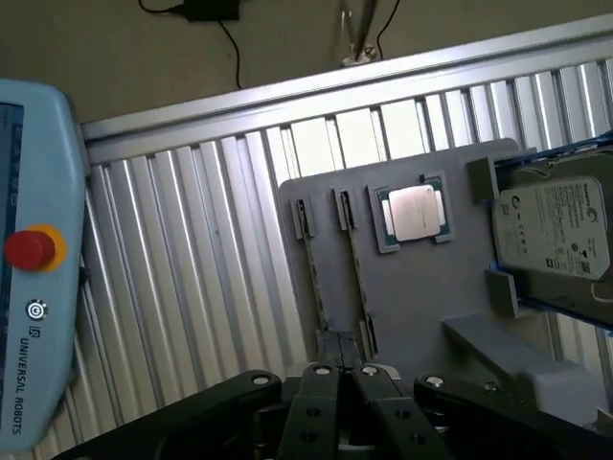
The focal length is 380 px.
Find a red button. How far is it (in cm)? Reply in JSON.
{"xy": [29, 248], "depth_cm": 26.8}
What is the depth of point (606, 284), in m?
0.21
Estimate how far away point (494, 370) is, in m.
0.23
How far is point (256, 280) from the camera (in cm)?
33.3
